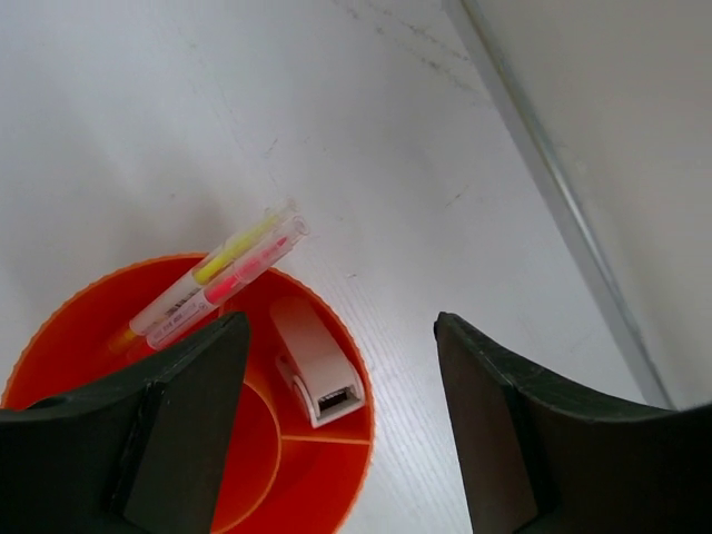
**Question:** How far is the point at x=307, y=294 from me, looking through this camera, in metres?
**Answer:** Approximately 0.192 metres.

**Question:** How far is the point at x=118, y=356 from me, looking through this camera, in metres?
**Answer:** Approximately 0.200 metres.

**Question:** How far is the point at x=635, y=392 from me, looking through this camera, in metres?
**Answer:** Approximately 0.345 metres.

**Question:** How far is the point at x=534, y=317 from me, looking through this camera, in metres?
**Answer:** Approximately 0.325 metres.

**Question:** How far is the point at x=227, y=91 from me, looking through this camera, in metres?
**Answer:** Approximately 0.277 metres.

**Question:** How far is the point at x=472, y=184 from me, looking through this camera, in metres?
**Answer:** Approximately 0.316 metres.

